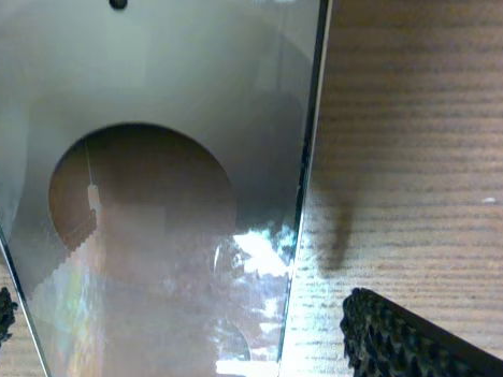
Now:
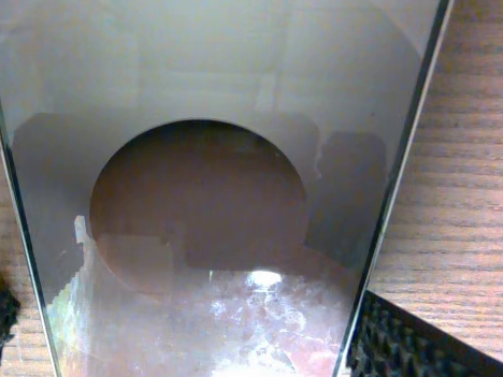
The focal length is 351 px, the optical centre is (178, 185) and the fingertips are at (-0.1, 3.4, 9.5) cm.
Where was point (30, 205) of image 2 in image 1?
[2, 204]
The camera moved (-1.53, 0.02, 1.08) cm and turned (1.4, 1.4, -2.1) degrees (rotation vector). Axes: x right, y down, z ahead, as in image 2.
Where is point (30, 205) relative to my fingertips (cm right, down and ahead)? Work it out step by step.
In image 1: (2, 204)
Lens distortion: small
Corrected for the turn = (2, 204) rotated by (-1.4, -1.4, 2.1) degrees = (-10, 206)
Shift in x = -10 − 30 = -40 px
Pixels from centre = -10 − 178 = -188 px
Depth = (focal length × move right − pixels from centre × move ahead) / shift = (351 × (-1.53) − (-188) × 1.08) / (-40) = (-537.03 − (-203.04)) / (-40) = -333.99 / (-40) = 8.3 cm
Right of the camera = (x − centre x) × depth / focal length = (30 − 178) × 8.3 / 351 = -3.5 cm
Down from the camera = (y − centre y) × depth / focal length = (205 − 185) × 8.3 / 351 = 0.5 cm
Offset = (right, down, depth) − fingertips = (-3.5, 0.5, 8.3) − (-0.1, 3.4, 9.5) = (-3.4, -2.9, -1.2) cm
Between the fingers? no
